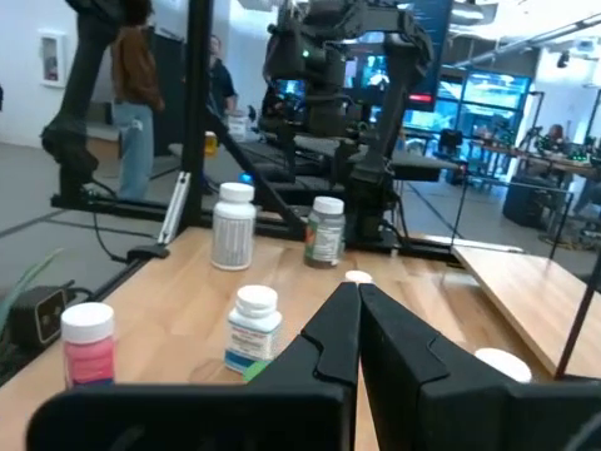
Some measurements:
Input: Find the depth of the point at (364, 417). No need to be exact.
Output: Somewhere near 37 centimeters.
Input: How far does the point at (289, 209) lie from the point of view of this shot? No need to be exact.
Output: About 81 centimeters from the camera.
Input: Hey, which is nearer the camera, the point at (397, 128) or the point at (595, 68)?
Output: The point at (397, 128) is nearer the lens.
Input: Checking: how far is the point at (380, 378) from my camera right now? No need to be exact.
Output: I'd estimate 8 centimeters.
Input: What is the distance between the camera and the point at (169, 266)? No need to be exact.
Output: It's 64 centimeters away.
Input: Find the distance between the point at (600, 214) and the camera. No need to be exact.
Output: It's about 384 centimeters away.
